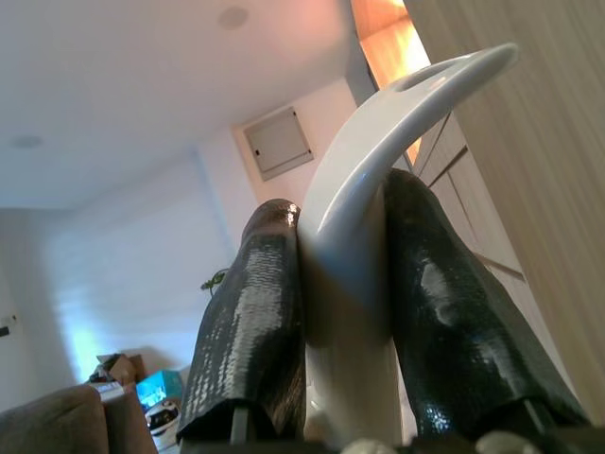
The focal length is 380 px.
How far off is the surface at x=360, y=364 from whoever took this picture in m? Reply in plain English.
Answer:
0.078 meters, roughly.
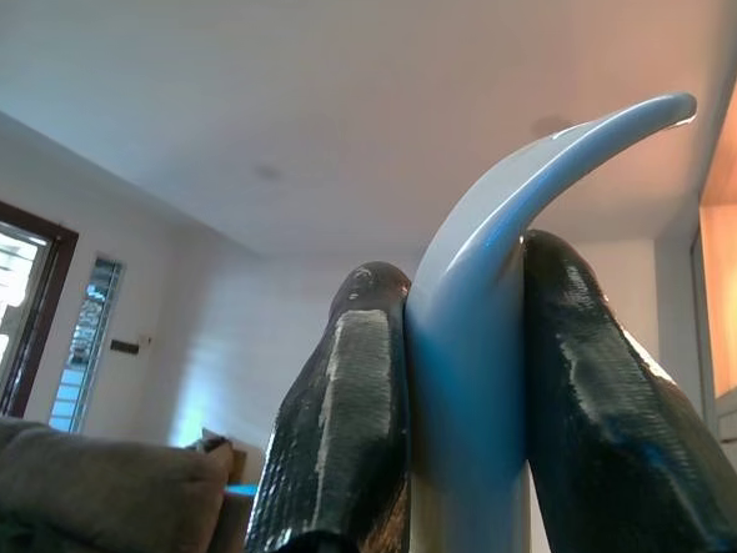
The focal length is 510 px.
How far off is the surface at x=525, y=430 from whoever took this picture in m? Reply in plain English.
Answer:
0.074 meters, roughly.
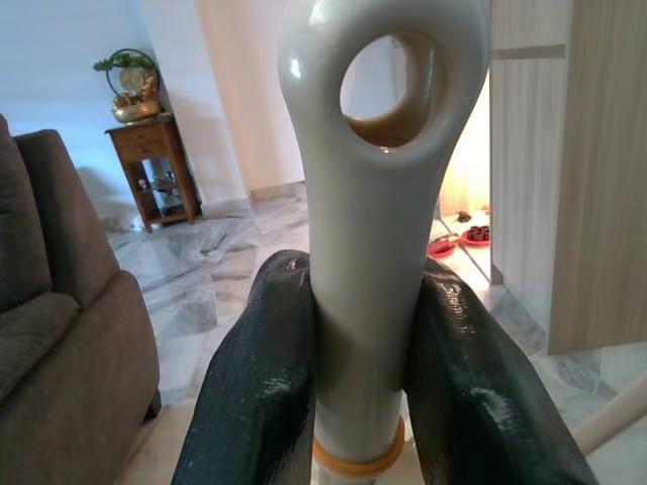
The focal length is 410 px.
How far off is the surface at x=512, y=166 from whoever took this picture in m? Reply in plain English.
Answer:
1.179 meters, roughly.
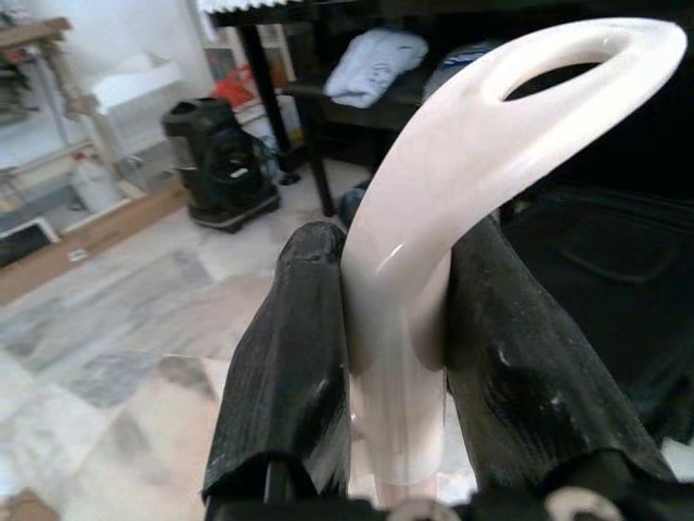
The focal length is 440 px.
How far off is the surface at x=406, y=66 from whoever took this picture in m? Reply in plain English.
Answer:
1.003 meters, roughly.
